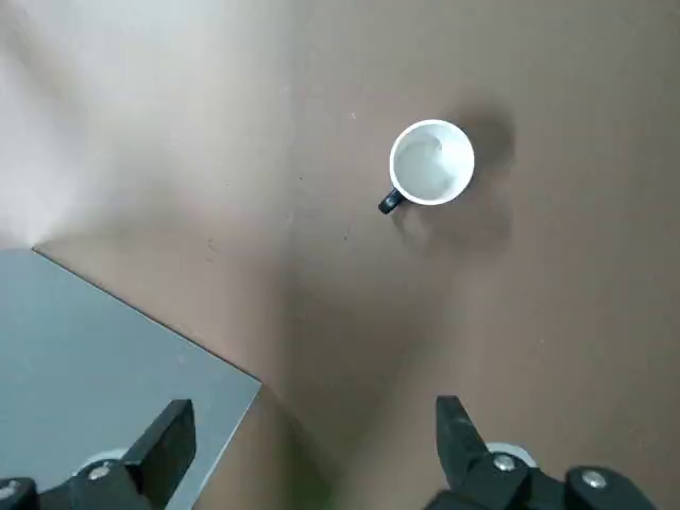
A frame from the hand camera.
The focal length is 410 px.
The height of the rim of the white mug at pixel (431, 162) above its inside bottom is 3 in.
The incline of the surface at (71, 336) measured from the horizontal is 90 deg.
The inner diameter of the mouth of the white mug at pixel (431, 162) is 3 in.
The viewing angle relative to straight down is 8 deg.
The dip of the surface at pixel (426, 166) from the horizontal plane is 2 deg.
